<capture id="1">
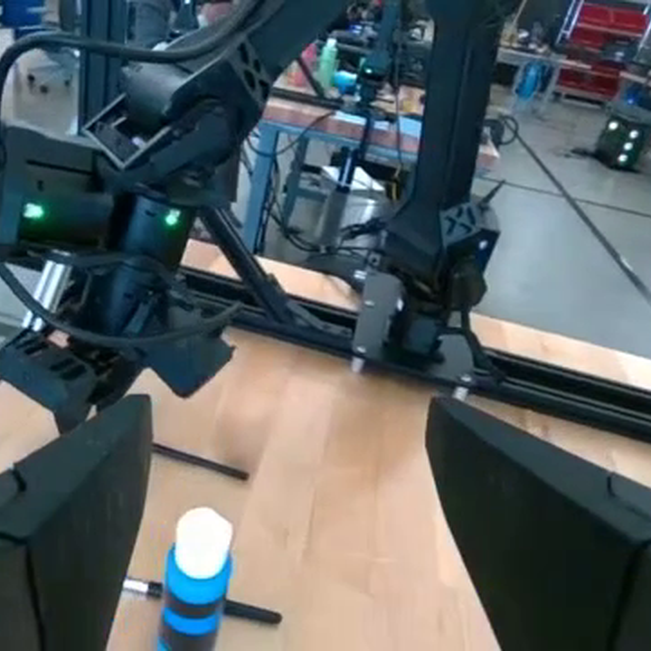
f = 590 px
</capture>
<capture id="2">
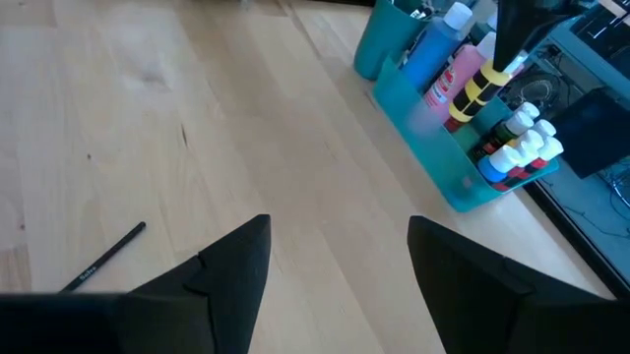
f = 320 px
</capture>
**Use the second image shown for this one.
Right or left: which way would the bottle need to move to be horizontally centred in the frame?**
left

